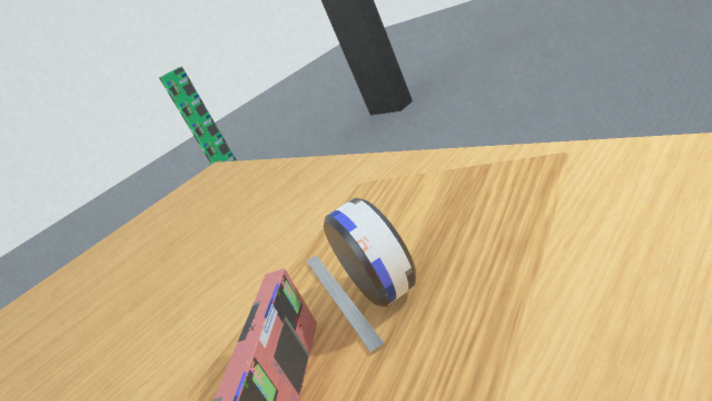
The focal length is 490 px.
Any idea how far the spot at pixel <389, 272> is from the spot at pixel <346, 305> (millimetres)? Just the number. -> 76
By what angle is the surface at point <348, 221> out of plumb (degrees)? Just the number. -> 71
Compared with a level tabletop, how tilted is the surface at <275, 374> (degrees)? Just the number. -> 90
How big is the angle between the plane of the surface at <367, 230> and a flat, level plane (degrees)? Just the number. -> 40
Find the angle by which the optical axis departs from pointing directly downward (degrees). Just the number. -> 66
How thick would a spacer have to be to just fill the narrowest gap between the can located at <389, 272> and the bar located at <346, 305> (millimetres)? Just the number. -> 11
